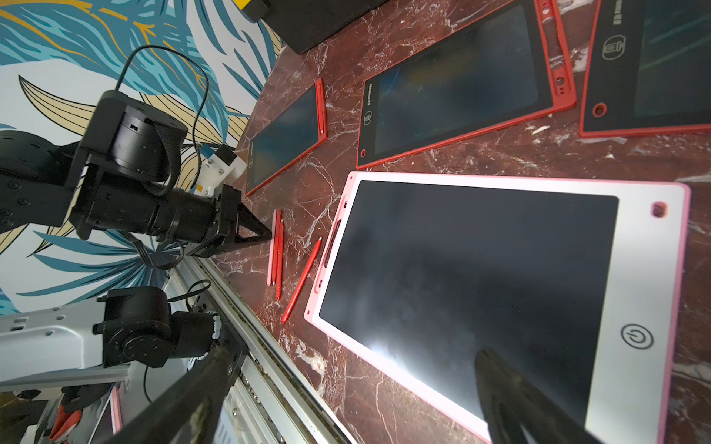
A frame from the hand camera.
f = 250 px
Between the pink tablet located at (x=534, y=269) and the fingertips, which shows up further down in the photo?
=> the fingertips
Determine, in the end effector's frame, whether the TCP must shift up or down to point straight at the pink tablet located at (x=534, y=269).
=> down
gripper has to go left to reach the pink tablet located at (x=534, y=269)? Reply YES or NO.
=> NO
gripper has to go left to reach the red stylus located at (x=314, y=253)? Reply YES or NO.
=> YES
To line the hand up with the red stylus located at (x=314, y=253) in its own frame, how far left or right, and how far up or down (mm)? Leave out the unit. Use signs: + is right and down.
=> (-49, 102)
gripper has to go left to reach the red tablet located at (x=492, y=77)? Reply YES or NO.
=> NO
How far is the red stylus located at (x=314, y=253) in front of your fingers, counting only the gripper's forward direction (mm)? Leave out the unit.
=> 218
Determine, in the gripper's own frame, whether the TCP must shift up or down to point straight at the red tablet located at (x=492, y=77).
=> up
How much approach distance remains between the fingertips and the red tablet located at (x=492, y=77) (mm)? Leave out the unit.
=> 228
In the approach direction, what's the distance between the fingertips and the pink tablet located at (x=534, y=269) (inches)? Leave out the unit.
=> 3.6
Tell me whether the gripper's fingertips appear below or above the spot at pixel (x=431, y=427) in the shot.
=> above
